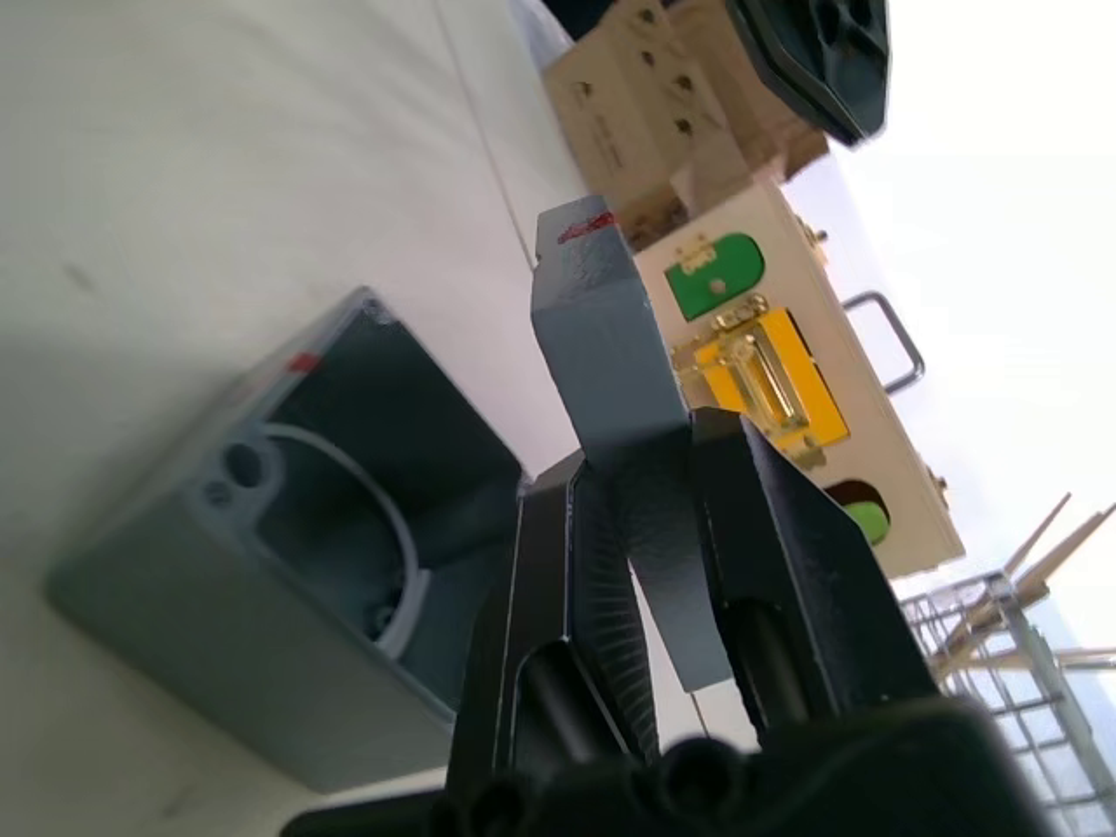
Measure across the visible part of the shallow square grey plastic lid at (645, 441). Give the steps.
Real span ≈ 1.4 cm
Endpoints: (589, 462), (687, 427)
Span in the image = √((687 − 589)² + (462 − 427)²) = 104 px
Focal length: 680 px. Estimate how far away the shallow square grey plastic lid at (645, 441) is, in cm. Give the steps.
Distance from the camera = focal length × real span ÷ span in the image = 680 × 1.4 ÷ 104 = 9.2 cm
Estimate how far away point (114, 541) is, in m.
0.097
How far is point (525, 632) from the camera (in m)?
0.065
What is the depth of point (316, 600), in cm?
10.0
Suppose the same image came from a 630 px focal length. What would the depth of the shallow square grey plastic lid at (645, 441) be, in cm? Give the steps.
Distance from the camera = focal length × real span ÷ span in the image = 630 × 1.4 ÷ 104 = 8.5 cm
